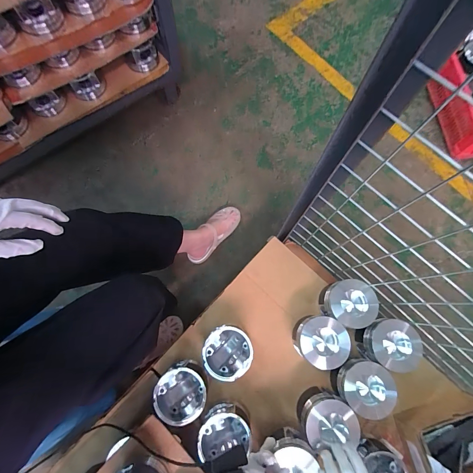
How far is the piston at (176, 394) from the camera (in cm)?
62.8
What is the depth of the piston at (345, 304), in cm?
67.3
